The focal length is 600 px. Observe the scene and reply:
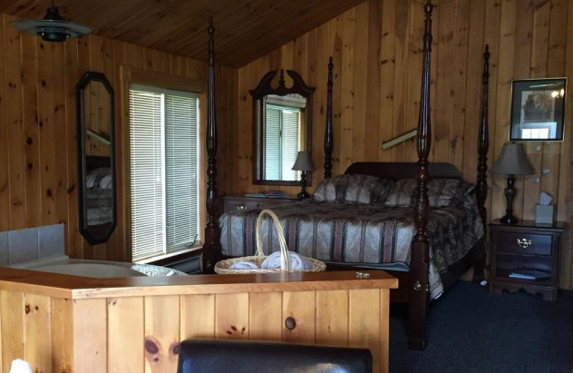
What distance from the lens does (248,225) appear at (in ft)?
14.4

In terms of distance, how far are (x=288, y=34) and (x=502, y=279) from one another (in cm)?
315

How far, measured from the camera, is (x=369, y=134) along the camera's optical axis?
20.2 ft

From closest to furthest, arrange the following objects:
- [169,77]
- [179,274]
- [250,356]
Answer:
[250,356]
[179,274]
[169,77]

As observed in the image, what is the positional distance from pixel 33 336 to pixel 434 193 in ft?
12.9

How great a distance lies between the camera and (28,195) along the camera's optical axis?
13.1 feet

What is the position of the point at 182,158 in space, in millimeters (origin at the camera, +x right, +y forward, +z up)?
(-1005, 5808, 271)

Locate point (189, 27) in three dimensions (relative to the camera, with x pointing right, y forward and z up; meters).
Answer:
(-0.82, 5.08, 1.33)

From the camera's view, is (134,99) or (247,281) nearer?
(247,281)

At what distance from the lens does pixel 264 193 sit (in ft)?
20.8

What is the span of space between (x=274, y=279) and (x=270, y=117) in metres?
4.55

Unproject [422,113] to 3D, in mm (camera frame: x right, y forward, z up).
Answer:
(813, 3655, 432)

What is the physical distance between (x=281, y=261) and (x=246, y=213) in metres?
2.08

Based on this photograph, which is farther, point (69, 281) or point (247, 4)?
point (247, 4)

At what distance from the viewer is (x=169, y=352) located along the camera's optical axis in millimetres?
1985

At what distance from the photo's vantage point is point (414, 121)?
19.4 ft

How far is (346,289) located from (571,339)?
253cm

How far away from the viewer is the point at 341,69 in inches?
246

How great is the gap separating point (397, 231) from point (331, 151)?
2.37 metres

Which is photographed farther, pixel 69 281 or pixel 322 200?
pixel 322 200

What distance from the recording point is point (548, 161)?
5371 millimetres

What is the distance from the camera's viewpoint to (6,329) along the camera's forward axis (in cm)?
203

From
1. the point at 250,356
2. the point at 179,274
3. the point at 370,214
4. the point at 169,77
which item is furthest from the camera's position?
the point at 169,77
